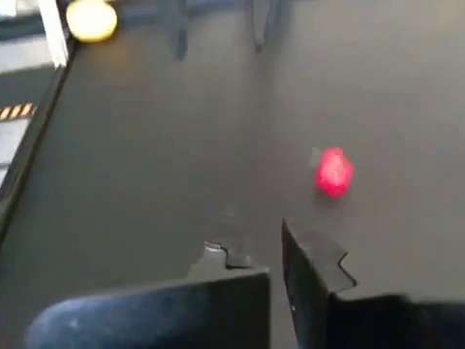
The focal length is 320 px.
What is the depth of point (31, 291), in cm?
28.9
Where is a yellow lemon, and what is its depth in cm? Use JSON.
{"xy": [91, 15], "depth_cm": 52.6}
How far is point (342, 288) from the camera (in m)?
0.071
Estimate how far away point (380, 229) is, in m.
0.286
